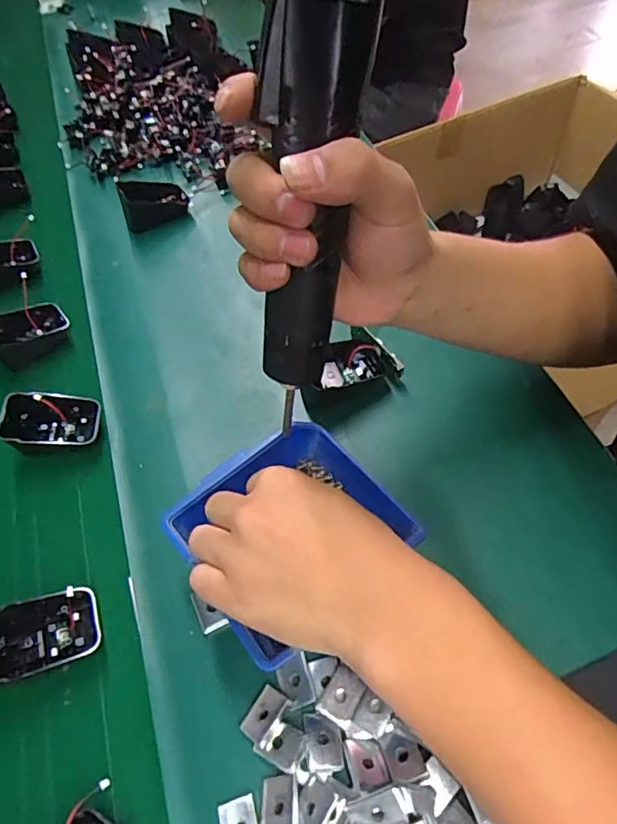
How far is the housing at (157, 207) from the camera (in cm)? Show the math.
Edge pixels: (121, 203), (189, 203)
Physical span ≈ 7.1 cm
Span in the image = 189 - 121 = 68 px
Focal length ≈ 530 px
Distance = focal length · physical span / span in the image = 530 · 7.1 / 68 = 55.3 cm
